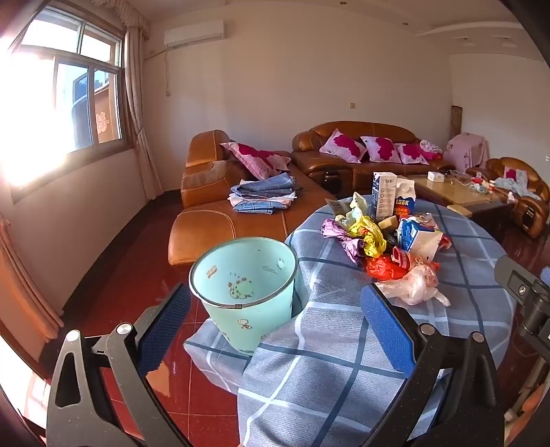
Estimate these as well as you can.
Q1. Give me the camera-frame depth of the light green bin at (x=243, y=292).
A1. ~0.557 m

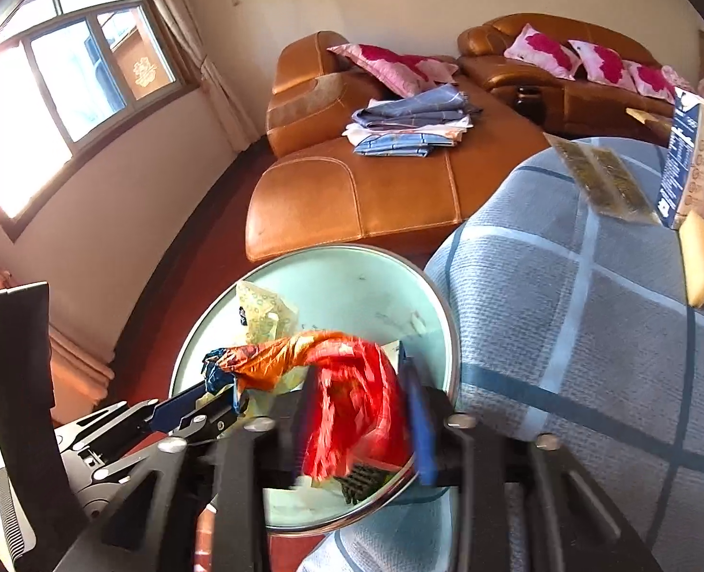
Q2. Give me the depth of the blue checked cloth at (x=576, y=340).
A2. ~0.124 m

